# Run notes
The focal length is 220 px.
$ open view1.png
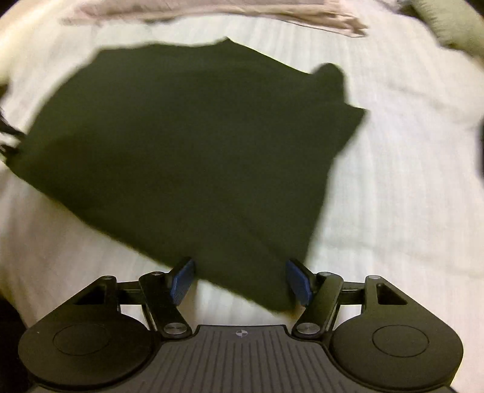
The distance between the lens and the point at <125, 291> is 3.3in.
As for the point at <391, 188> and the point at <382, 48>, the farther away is the point at <382, 48>.
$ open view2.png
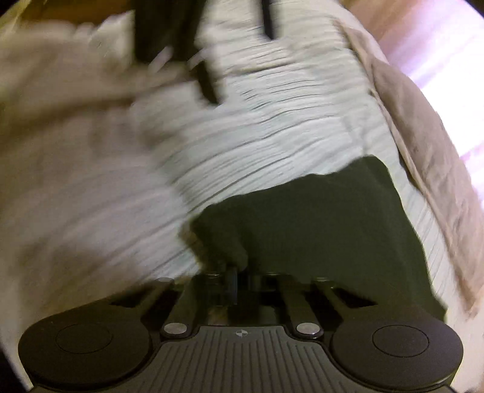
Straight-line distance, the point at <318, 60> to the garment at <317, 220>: 12.3in.
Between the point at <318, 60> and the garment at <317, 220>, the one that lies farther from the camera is the point at <318, 60>.
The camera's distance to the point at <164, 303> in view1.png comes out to 2.9in.
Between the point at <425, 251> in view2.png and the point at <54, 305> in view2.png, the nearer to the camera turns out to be the point at <54, 305> in view2.png.
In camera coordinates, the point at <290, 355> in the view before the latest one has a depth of 1.9in.
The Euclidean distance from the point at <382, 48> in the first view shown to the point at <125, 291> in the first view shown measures 24.6in.
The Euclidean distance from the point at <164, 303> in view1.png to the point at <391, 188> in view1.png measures 10.3in.
